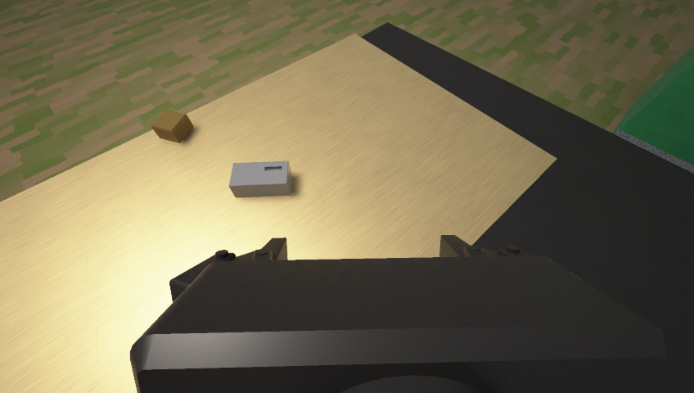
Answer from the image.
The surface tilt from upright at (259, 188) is 2°.
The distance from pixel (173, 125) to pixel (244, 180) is 5.6 inches.
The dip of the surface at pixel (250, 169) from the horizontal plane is 0°.
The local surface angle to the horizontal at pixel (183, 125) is 89°.
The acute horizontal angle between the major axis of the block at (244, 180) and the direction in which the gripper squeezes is 2°.
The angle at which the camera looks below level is 57°.
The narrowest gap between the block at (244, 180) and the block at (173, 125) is 4.2 inches.
